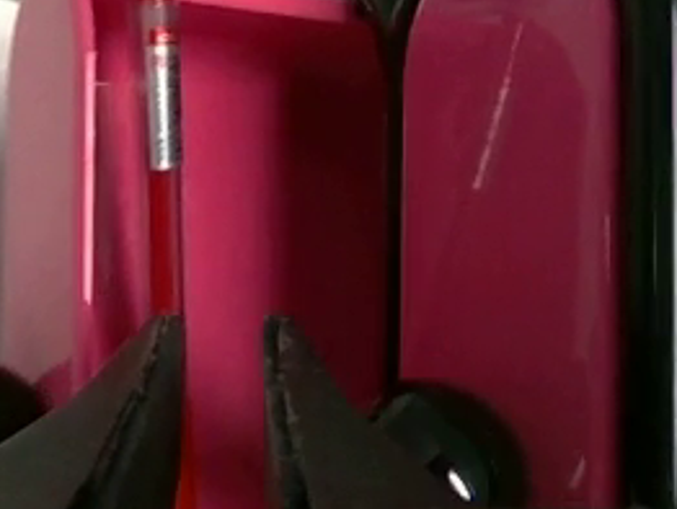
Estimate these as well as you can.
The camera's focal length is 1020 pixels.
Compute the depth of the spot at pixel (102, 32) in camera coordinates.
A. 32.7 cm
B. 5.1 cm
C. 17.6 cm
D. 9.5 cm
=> C.
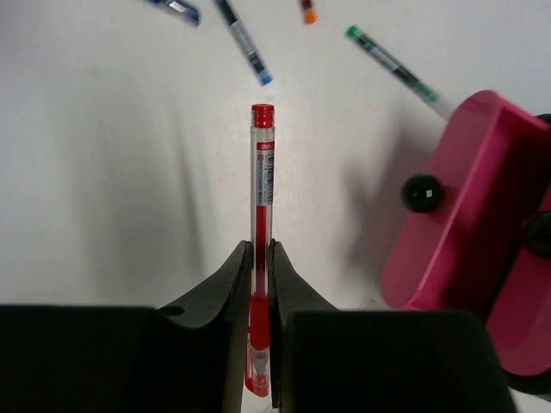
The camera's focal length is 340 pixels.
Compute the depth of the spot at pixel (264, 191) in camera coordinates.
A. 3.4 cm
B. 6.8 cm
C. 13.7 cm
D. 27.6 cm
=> C.
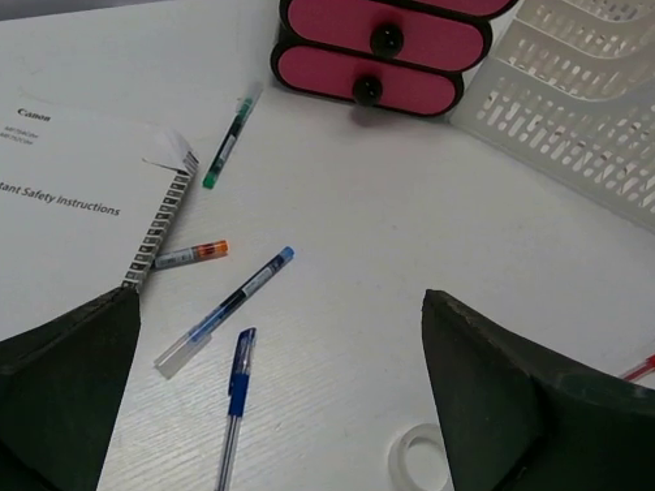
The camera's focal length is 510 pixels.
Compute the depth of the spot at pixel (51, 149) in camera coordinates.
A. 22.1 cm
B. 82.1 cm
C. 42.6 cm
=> C.
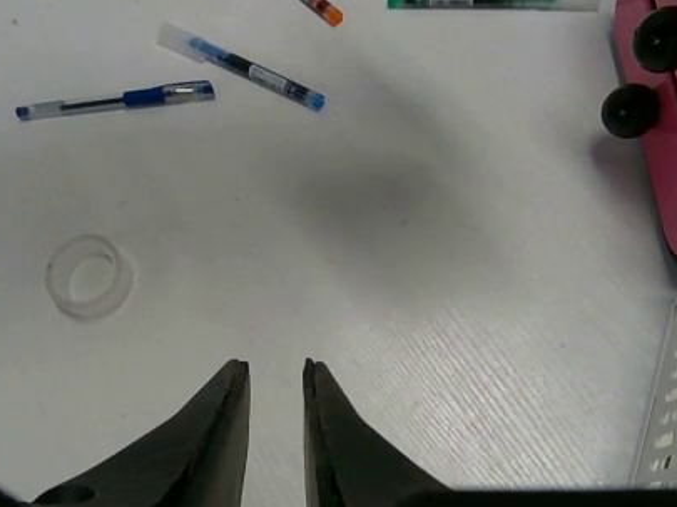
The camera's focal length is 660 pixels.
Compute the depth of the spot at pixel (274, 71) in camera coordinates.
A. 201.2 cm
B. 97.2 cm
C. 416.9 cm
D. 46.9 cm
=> D.
